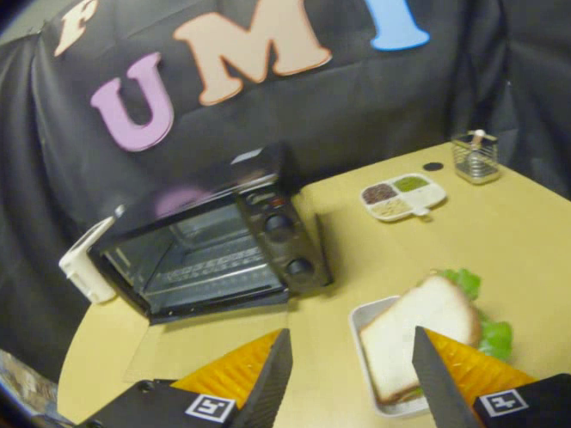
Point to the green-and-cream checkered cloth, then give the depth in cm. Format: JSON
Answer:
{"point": null, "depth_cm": null}
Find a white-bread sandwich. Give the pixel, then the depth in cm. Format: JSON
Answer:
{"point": [428, 310], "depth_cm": 18.1}
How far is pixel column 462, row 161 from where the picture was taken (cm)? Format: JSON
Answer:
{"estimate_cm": 47.9}
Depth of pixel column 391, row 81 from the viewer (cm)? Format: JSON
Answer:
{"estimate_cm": 61.7}
